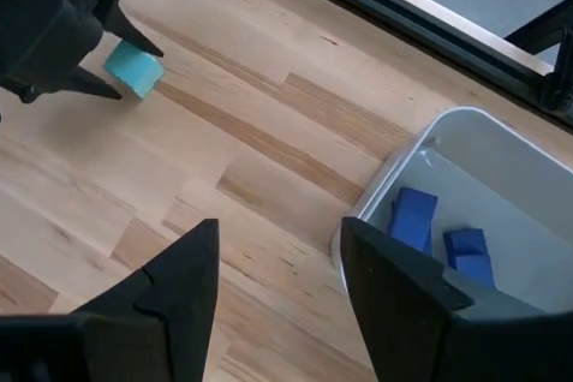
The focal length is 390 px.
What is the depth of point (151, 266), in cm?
7.6
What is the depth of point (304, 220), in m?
0.315
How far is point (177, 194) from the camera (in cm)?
31.8
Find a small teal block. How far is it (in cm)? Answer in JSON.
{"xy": [132, 64], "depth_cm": 29.6}
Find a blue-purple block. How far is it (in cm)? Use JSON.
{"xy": [415, 202], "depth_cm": 28.4}
